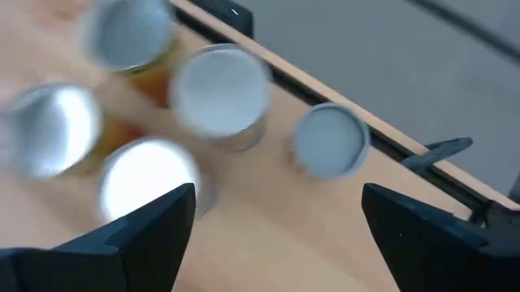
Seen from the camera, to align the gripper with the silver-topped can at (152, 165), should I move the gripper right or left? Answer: left
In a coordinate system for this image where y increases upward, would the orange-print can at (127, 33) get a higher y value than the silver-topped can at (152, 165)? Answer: yes
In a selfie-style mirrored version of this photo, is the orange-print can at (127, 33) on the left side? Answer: no
